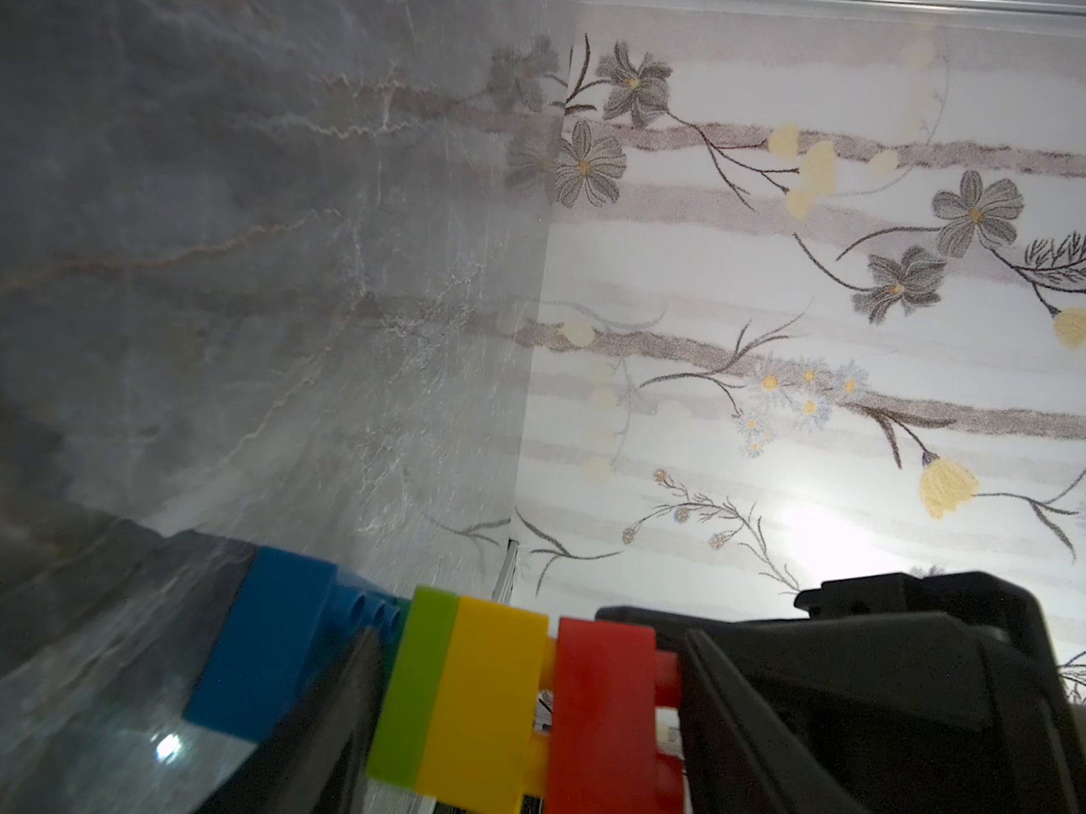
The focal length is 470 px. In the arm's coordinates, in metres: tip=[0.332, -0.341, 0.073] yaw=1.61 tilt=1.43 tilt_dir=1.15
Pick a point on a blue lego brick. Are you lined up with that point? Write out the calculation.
Blue lego brick: pixel (305, 602)
Spot straight below the gripper: (520, 655)
Error right in the image ≈ 0.002 m
Error up in the image ≈ 0.002 m
Image right, in the arm's axes = (cos(yaw), sin(yaw)) = (cos(1.61), sin(1.61)) = (-0.039, 0.999)
Image up, in the arm's axes = (-sin(yaw), cos(yaw)) = (-0.999, -0.039)
Move = error right × image right + error up × image up = 0.002 × (-0.039, 0.999) + 0.002 × (-0.999, -0.039) = (-0.002, 0.002) m
New position = tip + move = (0.332, -0.341) + (-0.002, 0.002) = (0.330, -0.339) m
Length of the move = √((-0.002)² + 0.002²) = 0.003 m
Lined up (within 0.02 m)? 0.003 < 0.02, so yes
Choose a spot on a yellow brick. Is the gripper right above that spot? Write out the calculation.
Yellow brick: pixel (473, 766)
Spot straight below the gripper: (520, 655)
Error right in the image ≈ -0.018 m
Error up in the image ≈ 0.000 m
Image right, in the arm's axes = (cos(yaw), sin(yaw)) = (cos(1.61), sin(1.61)) = (-0.039, 0.999)
Image up, in the arm's axes = (-sin(yaw), cos(yaw)) = (-0.999, -0.039)
Move = error right × image right + error up × image up = -0.018 × (-0.039, 0.999) + 0.000 × (-0.999, -0.039) = (0.001, -0.018) m
New position = tip + move = (0.332, -0.341) + (0.001, -0.018) = (0.333, -0.359) m
Length of the move = √(0.001² + (-0.018)²) = 0.018 m
Lined up (within 0.02 m)? 0.018 < 0.02, so yes
